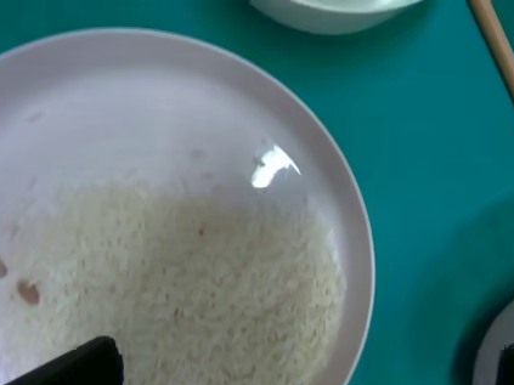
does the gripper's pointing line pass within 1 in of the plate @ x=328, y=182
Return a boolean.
True

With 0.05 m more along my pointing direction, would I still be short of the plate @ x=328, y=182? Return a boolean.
True

